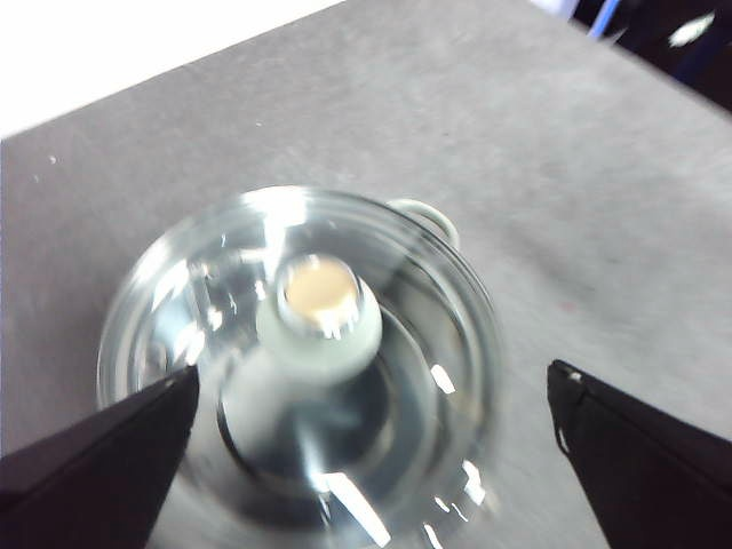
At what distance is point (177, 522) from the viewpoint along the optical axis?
0.263 m

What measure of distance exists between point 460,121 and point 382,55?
0.158m

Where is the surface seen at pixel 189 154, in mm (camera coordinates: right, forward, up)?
(-204, 574, 133)

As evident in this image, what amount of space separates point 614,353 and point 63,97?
63.6 centimetres

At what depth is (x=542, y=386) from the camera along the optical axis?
0.473m

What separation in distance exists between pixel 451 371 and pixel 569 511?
16.3cm

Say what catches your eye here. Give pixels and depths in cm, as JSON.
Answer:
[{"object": "sage-green knob", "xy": [318, 315], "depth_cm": 27.0}, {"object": "lid", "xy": [299, 366], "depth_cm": 28.2}]

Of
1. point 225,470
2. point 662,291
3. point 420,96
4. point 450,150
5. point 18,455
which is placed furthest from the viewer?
point 420,96

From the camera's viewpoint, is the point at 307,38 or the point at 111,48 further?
the point at 307,38

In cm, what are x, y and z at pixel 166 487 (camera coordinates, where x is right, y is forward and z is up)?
(-4.5, 11.4, -4.6)

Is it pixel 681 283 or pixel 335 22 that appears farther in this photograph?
pixel 335 22

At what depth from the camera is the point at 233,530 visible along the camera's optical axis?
0.276 metres

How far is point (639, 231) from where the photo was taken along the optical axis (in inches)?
23.25

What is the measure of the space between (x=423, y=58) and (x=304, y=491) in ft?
1.956

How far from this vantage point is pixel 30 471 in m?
0.081

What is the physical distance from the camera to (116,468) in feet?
0.313

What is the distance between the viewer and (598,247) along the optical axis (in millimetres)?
571

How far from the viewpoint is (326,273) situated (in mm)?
285
